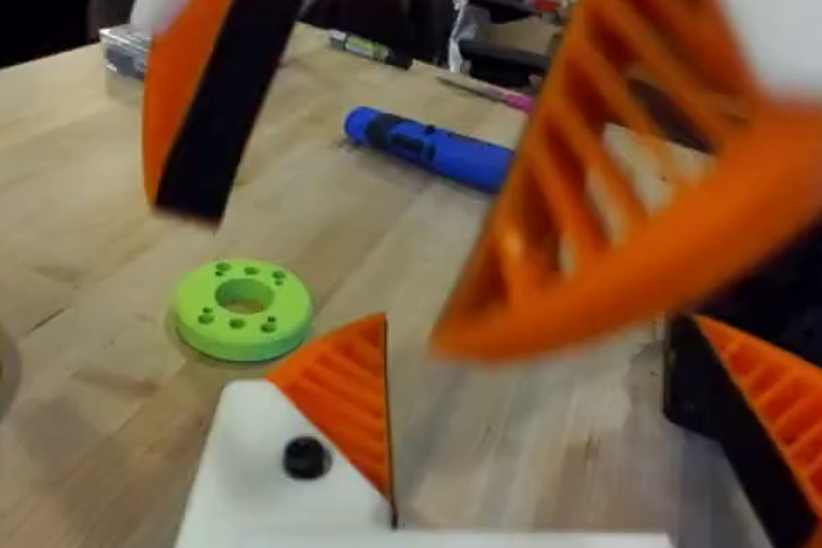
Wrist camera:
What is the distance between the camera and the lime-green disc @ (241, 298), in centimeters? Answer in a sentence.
Seen from the camera, the lime-green disc @ (241, 298) lies at a depth of 42.6 cm.
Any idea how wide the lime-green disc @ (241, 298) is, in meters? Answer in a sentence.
The lime-green disc @ (241, 298) is approximately 0.084 m in width.
